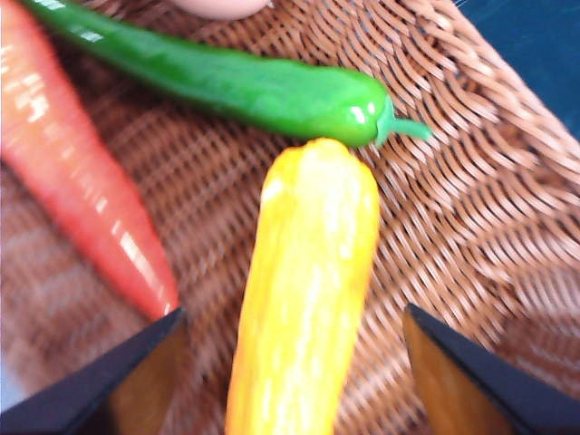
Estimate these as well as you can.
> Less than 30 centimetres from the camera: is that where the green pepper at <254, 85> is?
yep
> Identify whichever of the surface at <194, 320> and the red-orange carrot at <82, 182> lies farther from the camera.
The surface at <194, 320> lies farther out.
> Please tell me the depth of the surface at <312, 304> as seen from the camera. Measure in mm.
The camera is 144 millimetres from the surface at <312, 304>.
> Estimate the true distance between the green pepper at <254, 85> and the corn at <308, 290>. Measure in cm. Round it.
Estimated: 9 centimetres.
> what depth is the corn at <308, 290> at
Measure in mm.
I'd say 144 millimetres.
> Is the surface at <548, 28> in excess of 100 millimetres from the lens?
yep
